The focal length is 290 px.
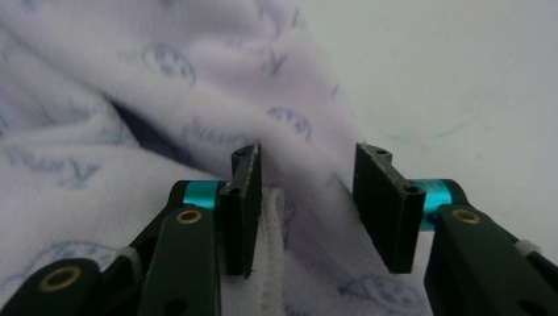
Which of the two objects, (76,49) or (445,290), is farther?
(76,49)

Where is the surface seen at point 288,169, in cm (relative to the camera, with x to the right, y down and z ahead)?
(0.4, 0.4, 10.7)

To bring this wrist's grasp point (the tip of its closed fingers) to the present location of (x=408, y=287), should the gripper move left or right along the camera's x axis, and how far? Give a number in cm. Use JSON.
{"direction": "right", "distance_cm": 3.2}

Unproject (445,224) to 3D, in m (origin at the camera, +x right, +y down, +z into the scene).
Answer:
(0.038, 0.015, 0.065)

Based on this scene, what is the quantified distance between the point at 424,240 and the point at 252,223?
5.7 cm

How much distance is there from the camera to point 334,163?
0.113 meters

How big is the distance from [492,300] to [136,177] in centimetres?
11.5

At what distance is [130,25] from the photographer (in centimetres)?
13.3

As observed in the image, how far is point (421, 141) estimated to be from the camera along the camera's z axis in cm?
12.9

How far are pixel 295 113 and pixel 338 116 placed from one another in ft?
0.061

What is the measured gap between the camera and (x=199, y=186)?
84mm

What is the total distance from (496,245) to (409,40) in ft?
0.409

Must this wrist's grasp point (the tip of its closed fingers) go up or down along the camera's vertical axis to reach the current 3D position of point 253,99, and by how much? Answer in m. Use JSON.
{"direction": "up", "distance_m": 0.032}

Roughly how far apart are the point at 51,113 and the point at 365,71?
0.147 metres

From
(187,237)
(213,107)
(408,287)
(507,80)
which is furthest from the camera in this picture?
(507,80)

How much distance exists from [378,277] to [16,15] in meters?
0.185

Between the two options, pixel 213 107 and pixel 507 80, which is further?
pixel 507 80

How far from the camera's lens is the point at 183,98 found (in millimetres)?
117

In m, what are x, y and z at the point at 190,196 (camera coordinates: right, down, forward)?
(-0.025, 0.011, 0.081)

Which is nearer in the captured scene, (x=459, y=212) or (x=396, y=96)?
(x=459, y=212)

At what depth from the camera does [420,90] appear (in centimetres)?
13.9

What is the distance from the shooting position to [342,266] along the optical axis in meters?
0.095

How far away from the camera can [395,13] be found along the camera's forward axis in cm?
15.8

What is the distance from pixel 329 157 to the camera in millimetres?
114

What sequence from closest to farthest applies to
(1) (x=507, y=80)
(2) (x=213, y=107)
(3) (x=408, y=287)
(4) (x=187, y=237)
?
(4) (x=187, y=237)
(3) (x=408, y=287)
(2) (x=213, y=107)
(1) (x=507, y=80)

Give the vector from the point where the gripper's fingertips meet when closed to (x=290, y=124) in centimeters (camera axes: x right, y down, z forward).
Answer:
(-0.4, -2.0, 0.5)

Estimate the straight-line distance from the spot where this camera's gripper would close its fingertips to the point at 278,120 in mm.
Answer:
24
